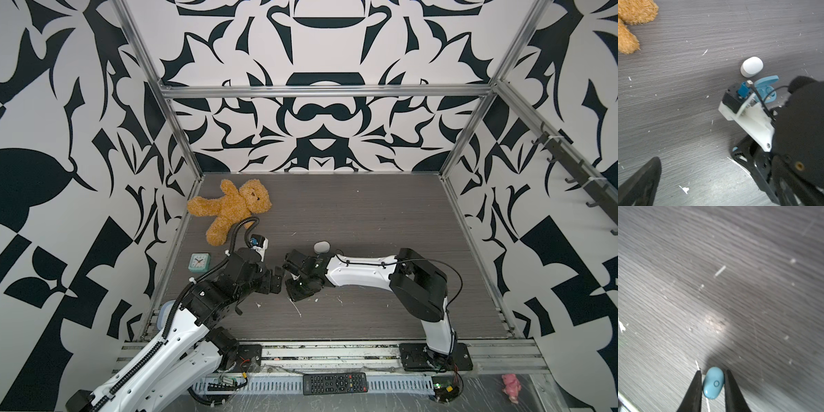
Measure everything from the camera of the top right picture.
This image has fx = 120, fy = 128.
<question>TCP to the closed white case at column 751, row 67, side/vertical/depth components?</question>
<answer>right by 9.5 cm, up by 2.2 cm, forward by 23.1 cm</answer>
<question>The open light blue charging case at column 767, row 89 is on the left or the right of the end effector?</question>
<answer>right</answer>
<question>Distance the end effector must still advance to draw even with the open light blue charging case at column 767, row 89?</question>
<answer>~20.5 cm</answer>
